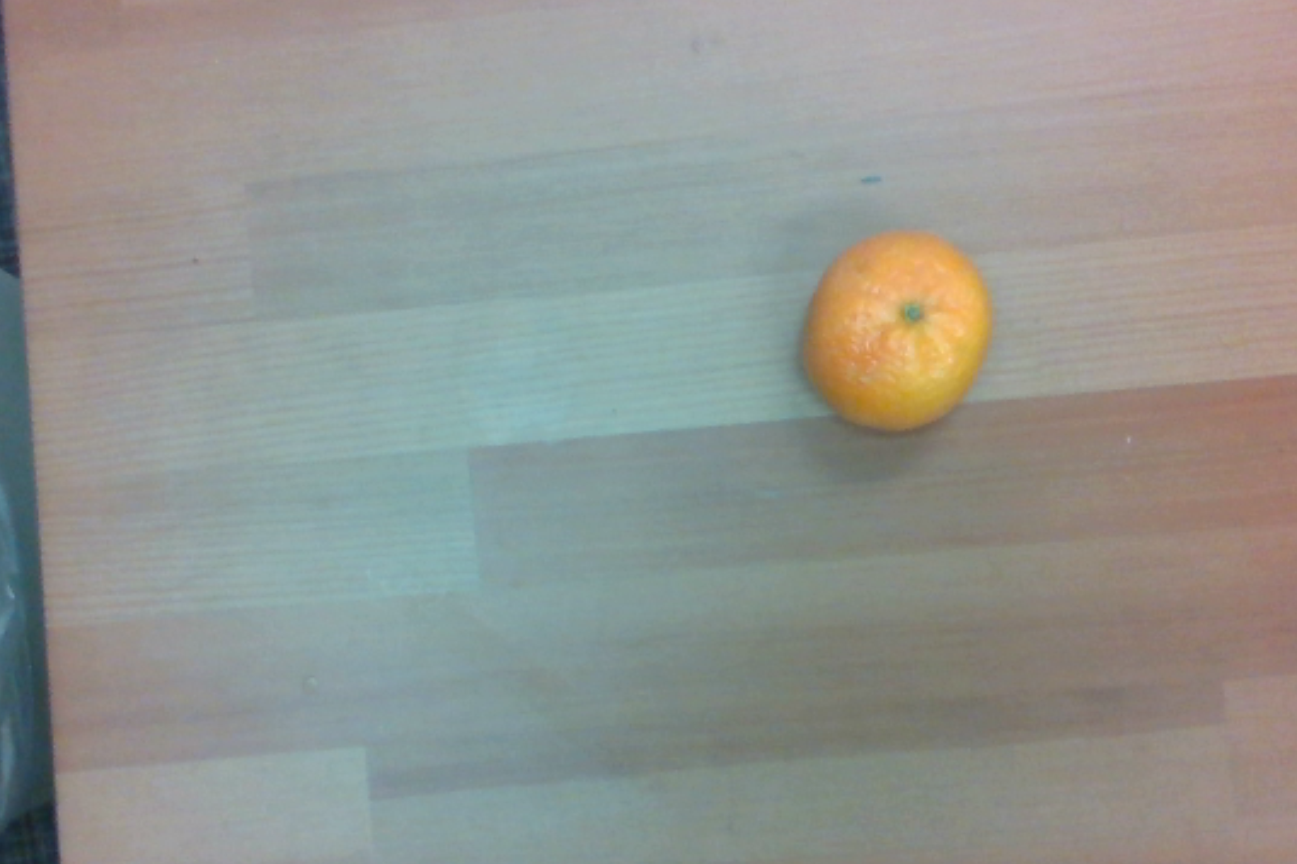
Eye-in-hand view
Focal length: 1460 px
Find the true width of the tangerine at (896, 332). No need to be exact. 50mm
